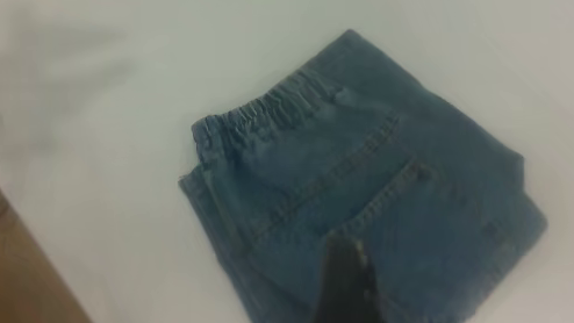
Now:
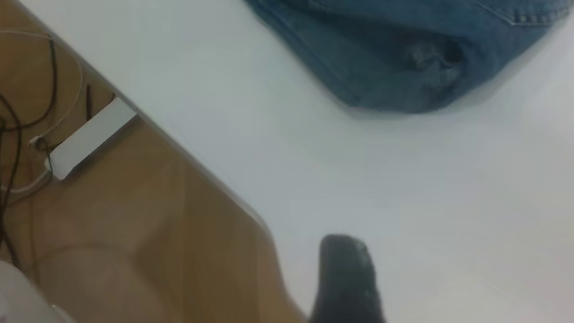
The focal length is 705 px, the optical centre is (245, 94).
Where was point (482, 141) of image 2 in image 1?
out of view
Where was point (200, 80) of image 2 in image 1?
[162, 321]
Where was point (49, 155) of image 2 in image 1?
hidden
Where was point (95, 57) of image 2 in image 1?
[75, 281]
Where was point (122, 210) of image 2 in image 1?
hidden
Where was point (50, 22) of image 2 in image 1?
[39, 236]
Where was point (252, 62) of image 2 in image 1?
[209, 310]
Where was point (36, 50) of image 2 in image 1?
hidden
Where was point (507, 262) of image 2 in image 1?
out of view
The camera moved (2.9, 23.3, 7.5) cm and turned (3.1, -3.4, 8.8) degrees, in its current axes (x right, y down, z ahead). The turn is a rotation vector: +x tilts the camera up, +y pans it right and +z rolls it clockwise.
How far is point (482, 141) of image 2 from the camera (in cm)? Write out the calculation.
In image 1: out of view, so can't triangulate
Depth ≈ 45.2 cm
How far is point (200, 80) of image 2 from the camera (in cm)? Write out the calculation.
In image 1: (162, 321)
Lens distortion: small
Corrected for the turn = (162, 321) rotated by (-3.1, 3.4, -8.8) degrees = (242, 370)
Disparity in y = 370 - 80 = 290 px
Pixels from centre = 370 - 94 = 276 px
Depth = (focal length * move down - pixels from centre * move ahead) / disparity = (705 * 23.3 - 276 * 7.5) / 290 = (16426.5 - 2070) / 290 = 14356.5 / 290 = 49.5 cm
